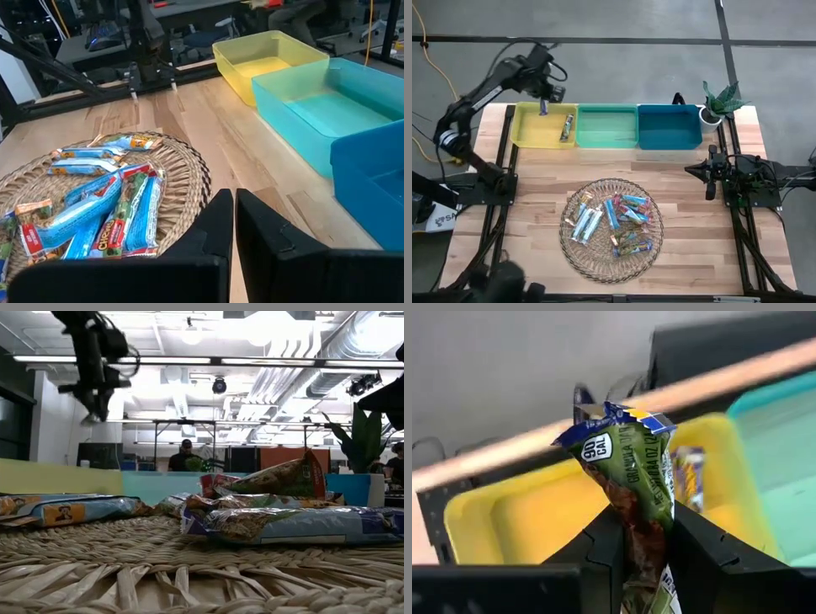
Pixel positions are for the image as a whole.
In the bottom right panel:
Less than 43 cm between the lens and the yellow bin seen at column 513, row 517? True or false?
true
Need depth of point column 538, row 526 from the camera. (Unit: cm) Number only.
31.0
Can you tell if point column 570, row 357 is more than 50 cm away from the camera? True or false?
true
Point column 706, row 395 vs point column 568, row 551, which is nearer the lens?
point column 568, row 551
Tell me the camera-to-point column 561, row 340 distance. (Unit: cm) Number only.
115.0
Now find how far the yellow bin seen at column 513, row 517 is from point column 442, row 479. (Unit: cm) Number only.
9.7
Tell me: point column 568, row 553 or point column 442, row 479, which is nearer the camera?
point column 568, row 553
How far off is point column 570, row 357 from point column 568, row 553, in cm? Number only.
118.3
